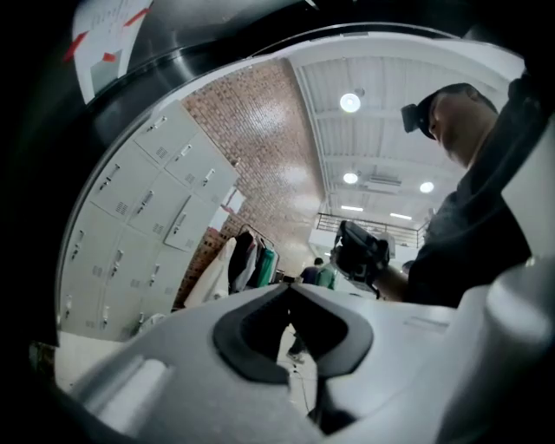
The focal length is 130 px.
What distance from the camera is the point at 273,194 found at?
2.562 m

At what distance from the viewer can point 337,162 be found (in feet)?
15.550

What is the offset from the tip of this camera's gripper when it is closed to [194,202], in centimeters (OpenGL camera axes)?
(-67.9, 20.3, -81.9)

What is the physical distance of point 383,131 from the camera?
2.975 m

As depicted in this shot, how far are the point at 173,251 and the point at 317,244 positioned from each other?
4.818m

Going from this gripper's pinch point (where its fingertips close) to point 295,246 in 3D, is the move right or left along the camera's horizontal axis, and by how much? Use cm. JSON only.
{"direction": "right", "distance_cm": 50.0}

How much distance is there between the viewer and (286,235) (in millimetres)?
3374

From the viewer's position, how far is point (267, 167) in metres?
2.258

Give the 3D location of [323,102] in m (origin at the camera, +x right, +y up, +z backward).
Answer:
(1.301, 3.529, -2.987)

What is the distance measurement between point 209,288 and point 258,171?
181.9 centimetres

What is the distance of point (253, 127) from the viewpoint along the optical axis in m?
1.767

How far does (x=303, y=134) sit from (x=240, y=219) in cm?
302.3

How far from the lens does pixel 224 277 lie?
1.334 metres

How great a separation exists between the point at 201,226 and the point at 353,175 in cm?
547.7

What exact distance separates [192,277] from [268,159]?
218.3 centimetres

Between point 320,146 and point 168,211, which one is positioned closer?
point 168,211

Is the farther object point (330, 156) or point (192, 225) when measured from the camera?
point (330, 156)

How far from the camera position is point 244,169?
5.928 feet

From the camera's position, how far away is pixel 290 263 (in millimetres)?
3940

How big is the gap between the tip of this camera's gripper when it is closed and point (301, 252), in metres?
4.790

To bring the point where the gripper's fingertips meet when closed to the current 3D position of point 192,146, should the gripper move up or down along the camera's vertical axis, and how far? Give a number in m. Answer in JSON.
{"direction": "up", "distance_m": 0.625}

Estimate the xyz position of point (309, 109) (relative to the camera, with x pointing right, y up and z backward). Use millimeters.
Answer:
(892, 3332, -3151)

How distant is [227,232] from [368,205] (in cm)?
668.6

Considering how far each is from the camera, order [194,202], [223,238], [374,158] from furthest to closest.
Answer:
[374,158], [223,238], [194,202]

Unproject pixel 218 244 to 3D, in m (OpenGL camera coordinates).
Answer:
(-0.807, -0.319, -1.648)

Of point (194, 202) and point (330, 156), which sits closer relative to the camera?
point (194, 202)

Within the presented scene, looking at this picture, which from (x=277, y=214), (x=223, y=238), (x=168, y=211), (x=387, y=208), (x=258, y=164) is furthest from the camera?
(x=387, y=208)
